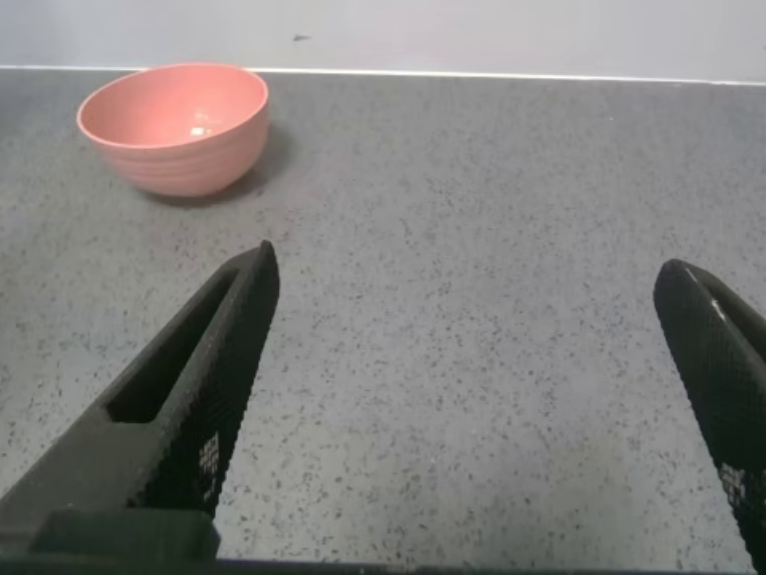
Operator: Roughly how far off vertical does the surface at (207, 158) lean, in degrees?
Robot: 18 degrees
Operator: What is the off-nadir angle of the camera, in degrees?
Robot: 45 degrees
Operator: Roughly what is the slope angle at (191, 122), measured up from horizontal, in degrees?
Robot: 49 degrees
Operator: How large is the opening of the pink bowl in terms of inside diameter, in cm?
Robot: 13.4 centimetres
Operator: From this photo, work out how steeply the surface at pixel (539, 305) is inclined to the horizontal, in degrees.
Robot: 0 degrees
